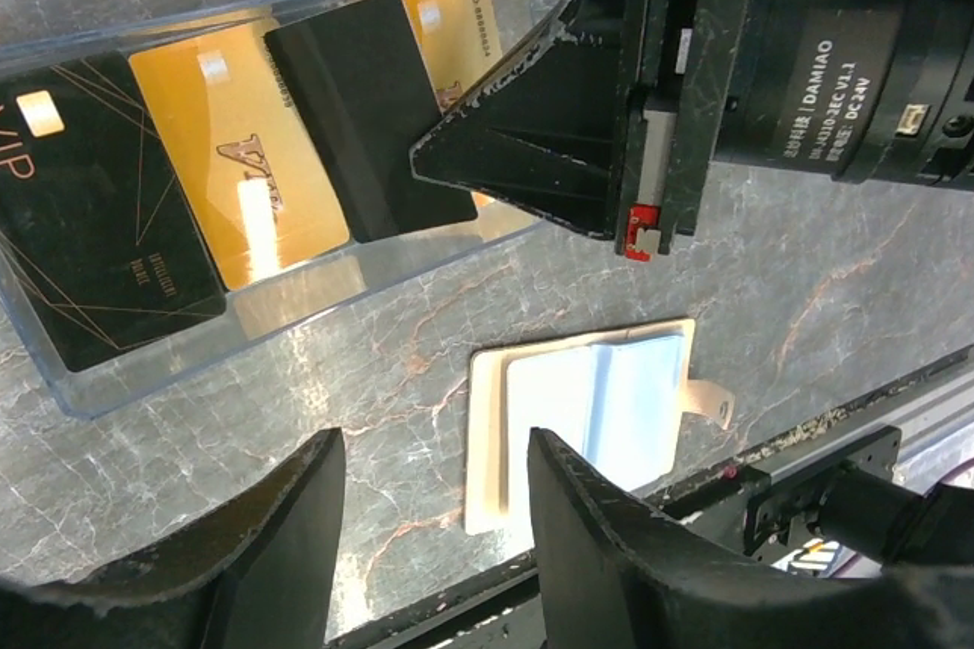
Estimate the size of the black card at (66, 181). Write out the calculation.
True span ≈ 8.4 cm
Edge pixels: (20, 73), (137, 346)
Apparent span = √((137 − 20)² + (346 − 73)²) = 297 px
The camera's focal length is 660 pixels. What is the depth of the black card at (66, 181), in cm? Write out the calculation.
Distance = focal length × true span / apparent span = 660 × 8.4 / 297 = 18.7 cm
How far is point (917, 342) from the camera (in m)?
0.563
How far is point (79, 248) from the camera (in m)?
0.199
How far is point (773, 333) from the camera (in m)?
0.448
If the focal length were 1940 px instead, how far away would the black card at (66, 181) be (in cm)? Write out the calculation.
Distance = focal length × true span / apparent span = 1940 × 8.4 / 297 = 54.9 cm
